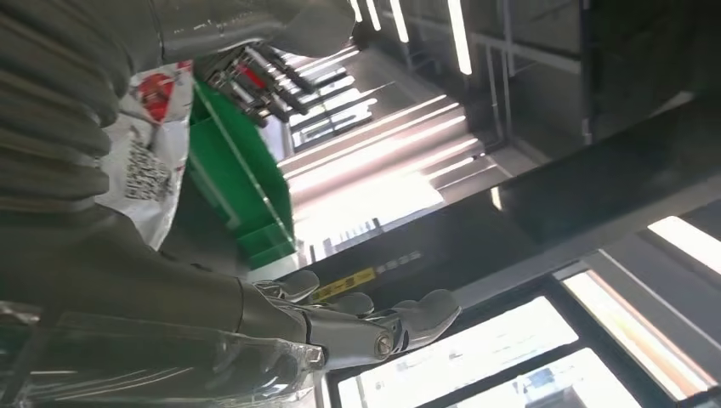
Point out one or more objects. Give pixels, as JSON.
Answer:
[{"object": "bag", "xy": [149, 162]}]

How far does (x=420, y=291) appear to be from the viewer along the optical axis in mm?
395
